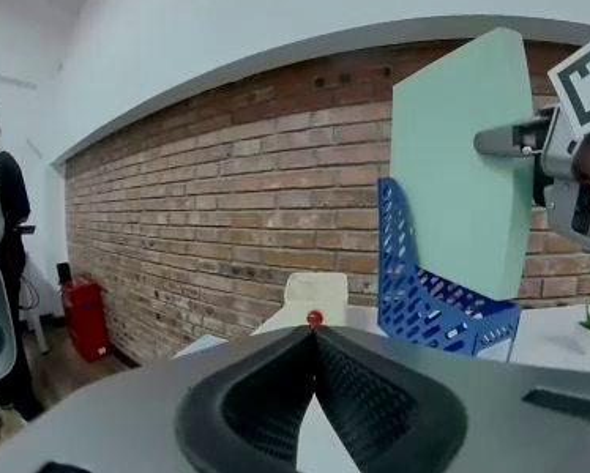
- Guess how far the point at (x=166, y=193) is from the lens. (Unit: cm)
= 94.5
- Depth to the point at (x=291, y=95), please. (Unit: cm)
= 65.3
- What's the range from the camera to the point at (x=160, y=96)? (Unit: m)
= 0.746
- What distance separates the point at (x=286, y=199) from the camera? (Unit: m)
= 0.702
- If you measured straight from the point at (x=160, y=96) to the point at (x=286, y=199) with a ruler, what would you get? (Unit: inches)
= 24.8
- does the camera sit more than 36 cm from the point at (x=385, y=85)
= yep
